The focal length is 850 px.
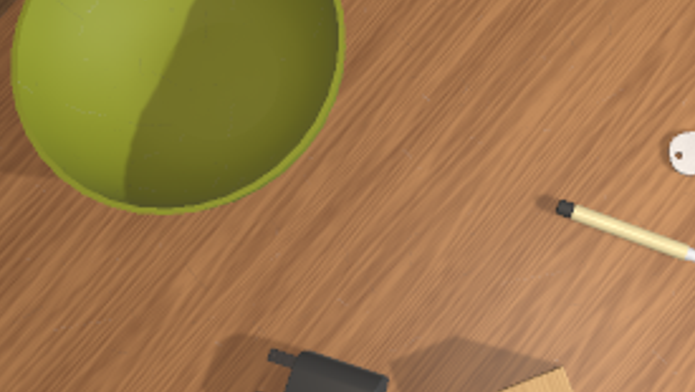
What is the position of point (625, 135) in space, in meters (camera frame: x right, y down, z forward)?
(0.145, -0.032, 0.429)

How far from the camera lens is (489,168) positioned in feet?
1.458

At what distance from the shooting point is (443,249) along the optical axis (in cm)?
44.2

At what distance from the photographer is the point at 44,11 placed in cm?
46.7

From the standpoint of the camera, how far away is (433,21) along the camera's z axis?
46.7 centimetres

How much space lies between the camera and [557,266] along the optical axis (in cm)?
42.6

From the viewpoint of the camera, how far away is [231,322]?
18.24 inches

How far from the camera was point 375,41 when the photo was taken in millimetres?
473

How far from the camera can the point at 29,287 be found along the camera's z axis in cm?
49.4

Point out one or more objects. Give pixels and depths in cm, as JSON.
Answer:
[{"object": "bowl", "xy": [178, 51], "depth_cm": 49.5}, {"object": "pen", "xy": [630, 233], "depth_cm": 41.2}]
